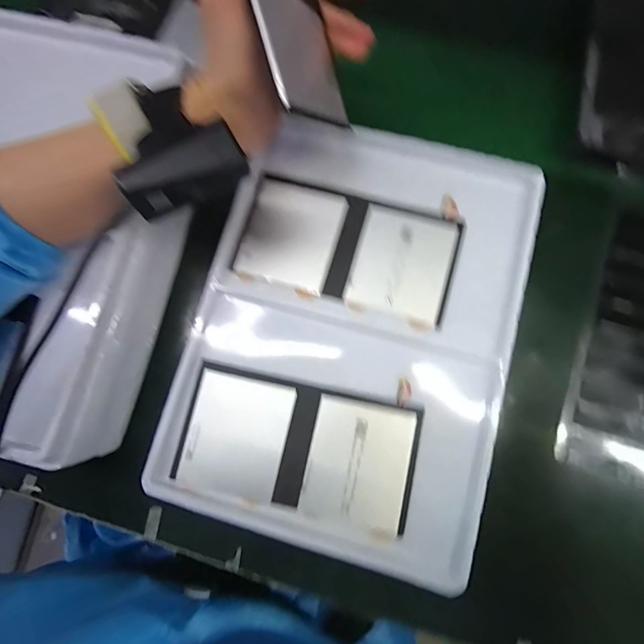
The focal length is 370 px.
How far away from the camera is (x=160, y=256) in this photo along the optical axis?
308mm

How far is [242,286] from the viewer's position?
0.988ft

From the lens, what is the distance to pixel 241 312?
29.7 centimetres

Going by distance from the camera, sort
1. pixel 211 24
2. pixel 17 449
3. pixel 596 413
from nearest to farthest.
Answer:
1. pixel 211 24
2. pixel 17 449
3. pixel 596 413

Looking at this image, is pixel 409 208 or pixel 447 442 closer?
pixel 447 442

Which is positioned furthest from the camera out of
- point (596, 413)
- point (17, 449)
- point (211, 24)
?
point (596, 413)

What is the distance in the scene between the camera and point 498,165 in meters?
0.305

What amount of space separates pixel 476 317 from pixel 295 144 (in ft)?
0.709

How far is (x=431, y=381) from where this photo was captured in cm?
28.1

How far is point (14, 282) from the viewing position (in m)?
0.234

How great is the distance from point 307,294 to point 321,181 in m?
0.098

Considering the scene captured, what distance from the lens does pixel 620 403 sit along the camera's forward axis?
0.297 meters

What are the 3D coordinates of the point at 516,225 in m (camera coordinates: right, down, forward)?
(0.156, -0.078, 0.295)

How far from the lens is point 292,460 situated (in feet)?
0.902

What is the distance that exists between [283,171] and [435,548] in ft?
1.034

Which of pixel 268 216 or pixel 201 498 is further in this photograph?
pixel 268 216

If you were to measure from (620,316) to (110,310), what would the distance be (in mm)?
404

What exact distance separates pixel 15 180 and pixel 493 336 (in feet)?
1.086

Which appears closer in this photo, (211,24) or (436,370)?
(211,24)

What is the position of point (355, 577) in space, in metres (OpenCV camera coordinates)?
(0.026, 0.199, 0.287)

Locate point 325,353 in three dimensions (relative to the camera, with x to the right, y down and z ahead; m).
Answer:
(0.002, 0.025, 0.293)

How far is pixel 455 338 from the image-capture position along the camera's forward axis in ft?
0.936
